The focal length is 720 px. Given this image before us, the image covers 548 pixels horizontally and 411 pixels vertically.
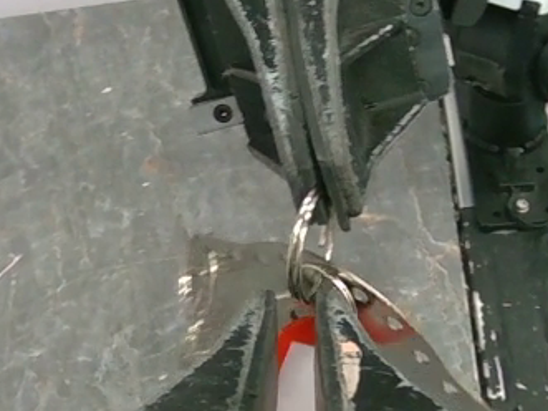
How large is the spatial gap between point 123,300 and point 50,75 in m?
0.313

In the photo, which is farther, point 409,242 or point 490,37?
point 409,242

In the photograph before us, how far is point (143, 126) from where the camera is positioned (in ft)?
2.281

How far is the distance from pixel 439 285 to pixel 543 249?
0.083 meters

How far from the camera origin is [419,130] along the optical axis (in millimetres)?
624

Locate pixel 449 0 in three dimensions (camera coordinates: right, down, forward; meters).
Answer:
(0.078, -0.091, 0.316)

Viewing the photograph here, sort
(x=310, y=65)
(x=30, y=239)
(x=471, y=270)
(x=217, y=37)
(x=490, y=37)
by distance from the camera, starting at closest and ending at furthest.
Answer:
(x=310, y=65) → (x=217, y=37) → (x=490, y=37) → (x=471, y=270) → (x=30, y=239)

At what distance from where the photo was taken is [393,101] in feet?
0.637

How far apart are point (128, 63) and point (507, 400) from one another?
50.5 cm

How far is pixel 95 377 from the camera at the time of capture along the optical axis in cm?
53.7

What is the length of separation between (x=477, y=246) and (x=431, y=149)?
10.6 centimetres

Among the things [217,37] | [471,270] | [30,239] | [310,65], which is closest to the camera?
[310,65]

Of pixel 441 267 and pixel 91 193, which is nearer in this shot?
pixel 441 267

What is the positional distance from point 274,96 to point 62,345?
467 mm

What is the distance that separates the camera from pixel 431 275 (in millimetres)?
535

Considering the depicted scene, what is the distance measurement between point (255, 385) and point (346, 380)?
1.3 cm

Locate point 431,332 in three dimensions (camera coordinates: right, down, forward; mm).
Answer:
(113, 91, 506)

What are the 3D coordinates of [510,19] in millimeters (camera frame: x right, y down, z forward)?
(158, -124, 470)

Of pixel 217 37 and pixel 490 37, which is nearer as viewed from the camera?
pixel 217 37

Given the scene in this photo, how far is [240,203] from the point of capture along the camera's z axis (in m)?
0.614

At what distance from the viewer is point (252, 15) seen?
0.152 meters

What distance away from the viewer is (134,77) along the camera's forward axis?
74.2 cm

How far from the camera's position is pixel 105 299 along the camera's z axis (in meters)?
0.579
